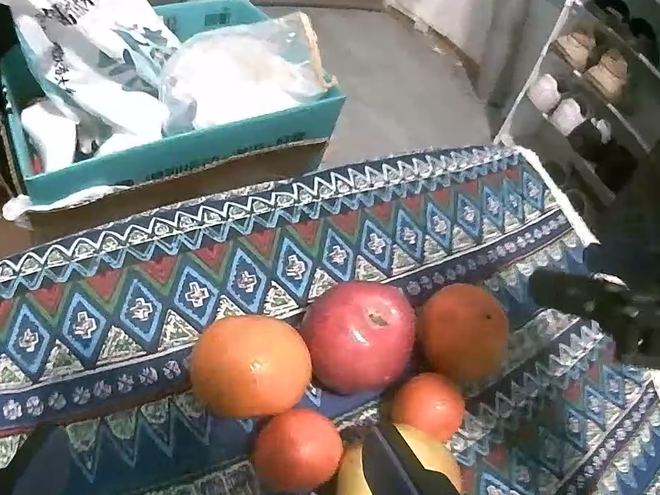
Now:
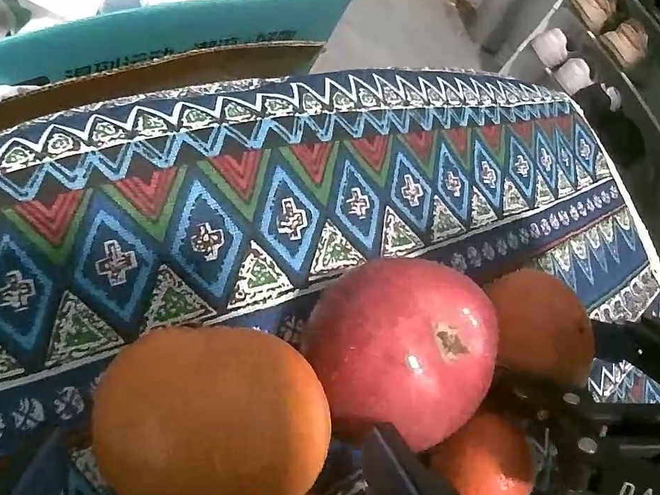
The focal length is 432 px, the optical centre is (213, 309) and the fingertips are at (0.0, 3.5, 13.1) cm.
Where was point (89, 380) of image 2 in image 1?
[183, 358]
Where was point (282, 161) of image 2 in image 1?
[287, 234]
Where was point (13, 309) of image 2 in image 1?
[140, 319]
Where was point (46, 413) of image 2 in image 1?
[158, 375]
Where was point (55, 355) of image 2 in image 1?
[164, 344]
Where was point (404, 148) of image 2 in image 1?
[370, 216]
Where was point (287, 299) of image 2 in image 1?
[295, 313]
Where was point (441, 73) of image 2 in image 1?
[402, 157]
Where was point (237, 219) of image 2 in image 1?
[263, 269]
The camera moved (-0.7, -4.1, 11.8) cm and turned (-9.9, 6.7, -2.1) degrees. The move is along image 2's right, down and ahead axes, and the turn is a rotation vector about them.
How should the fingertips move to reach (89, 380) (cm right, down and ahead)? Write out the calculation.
Match in image 1: (183, 358)
Lens distortion: small
Corrected for the turn = (183, 358) rotated by (9.9, -6.7, 2.1) degrees = (131, 281)
Disparity in y = 281 - 380 = -99 px
Pixels from centre = 281 - 309 = -28 px
Depth = (focal length * move down - pixels from centre * move ahead) / disparity = (432 * (-4.1) - (-28) * 11.8) / (-99) = (-1771.2 - (-330.4)) / (-99) = -1440.8 / (-99) = 14.6 cm
Right of the camera ~ -4.3 cm
Down from the camera ~ 2.5 cm
From the fingertips = (right, down, depth) - fingertips = (-4.3, 2.5, 14.6) - (0.0, 3.5, 13.1) = (-4.3, -1.0, 1.5) cm
Between the fingers? no
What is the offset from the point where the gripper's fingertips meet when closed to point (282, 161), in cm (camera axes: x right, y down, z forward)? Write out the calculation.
Match in image 1: (287, 234)
Lens distortion: small
Corrected for the turn = (287, 234) rotated by (9.9, -6.7, 2.1) degrees = (242, 157)
Disparity in x = 242 - 282 = -40 px
Pixels from centre = 242 - 213 = 29 px
Depth = (focal length * move right - pixels from centre * move ahead) / disparity = (432 * (-0.7) - 29 * 11.8) / (-40) = (-302.4 - 342.2) / (-40) = -644.6 / (-40) = 16.1 cm
Right of the camera ~ 2.7 cm
Down from the camera ~ -5.8 cm
From the fingertips = (right, down, depth) - fingertips = (2.7, -5.8, 16.1) - (0.0, 3.5, 13.1) = (2.7, -9.3, 3.0) cm
Between the fingers? no
